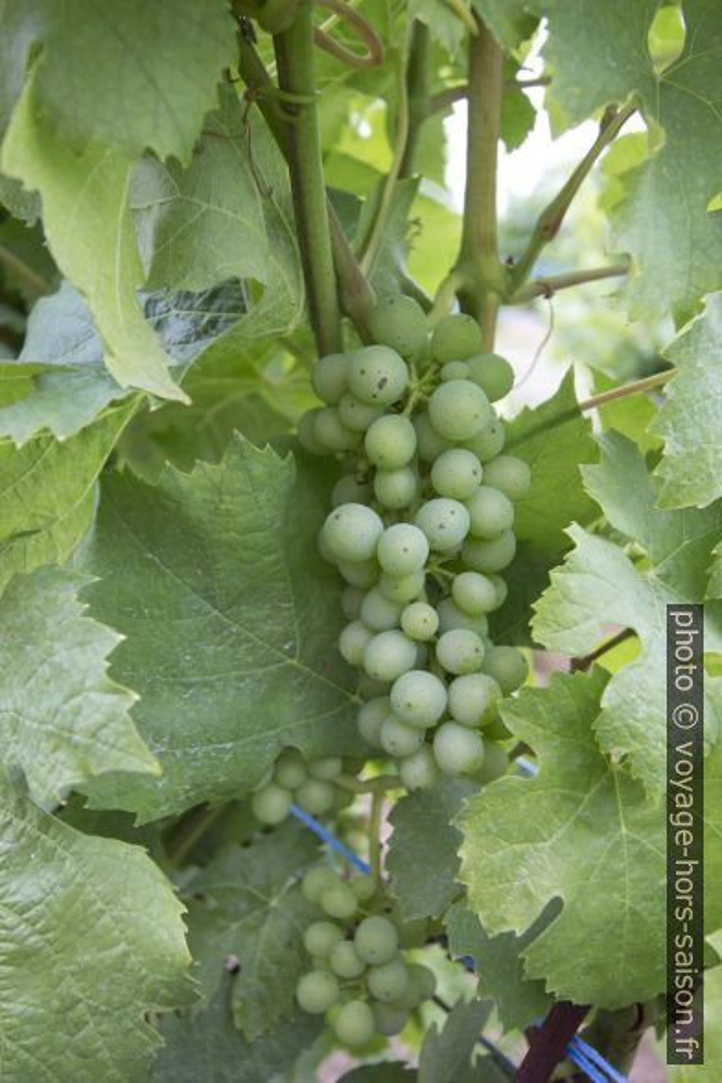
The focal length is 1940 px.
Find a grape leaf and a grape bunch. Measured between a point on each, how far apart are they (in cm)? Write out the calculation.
Grape leaf: pixel (221, 623), depth ≈ 48.0 cm
Grape bunch: pixel (420, 536), depth ≈ 45.0 cm
Gap in the image plane ≈ 5.3 cm
Depth gap = 48.0 − 45.0 = 3.0 cm
Total distance = √(gap in the image plane² + depth gap²) = √(5.3² + 3.0²) = 6.1 cm
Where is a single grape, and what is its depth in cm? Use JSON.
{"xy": [459, 409], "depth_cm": 45.1}
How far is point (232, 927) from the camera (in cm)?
56.1
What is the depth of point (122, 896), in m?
0.443
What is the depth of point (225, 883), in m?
0.574
